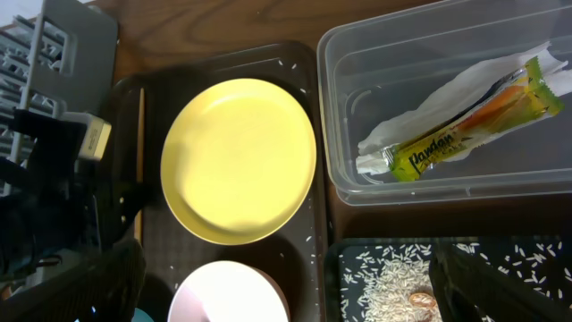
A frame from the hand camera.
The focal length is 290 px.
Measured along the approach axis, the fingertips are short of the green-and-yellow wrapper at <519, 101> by 6 inches.
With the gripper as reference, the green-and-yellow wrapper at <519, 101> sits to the right.
